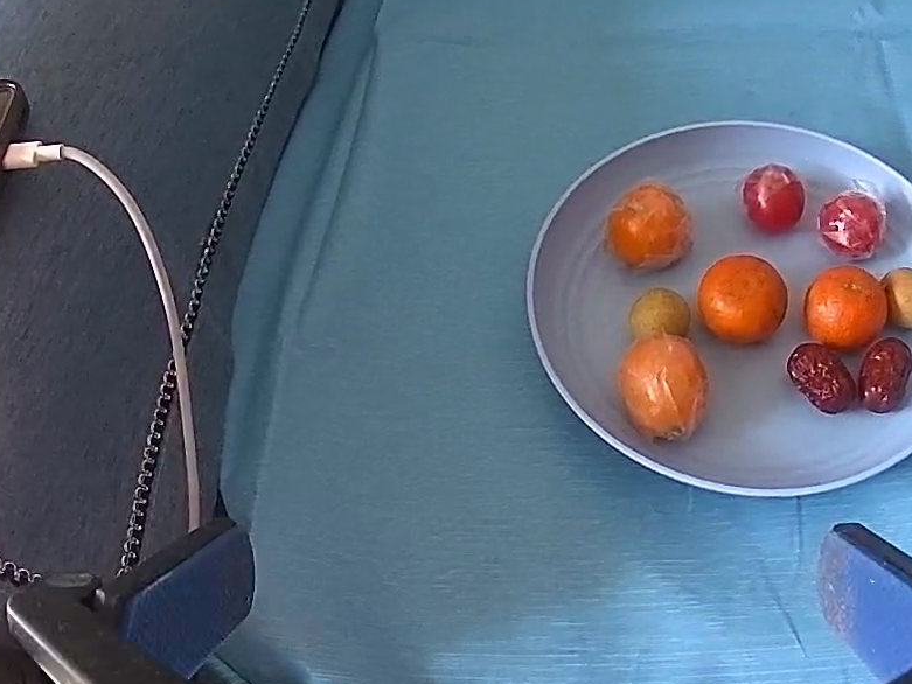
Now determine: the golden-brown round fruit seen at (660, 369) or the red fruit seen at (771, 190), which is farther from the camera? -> red fruit
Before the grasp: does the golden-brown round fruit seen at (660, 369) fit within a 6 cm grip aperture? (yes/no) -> yes
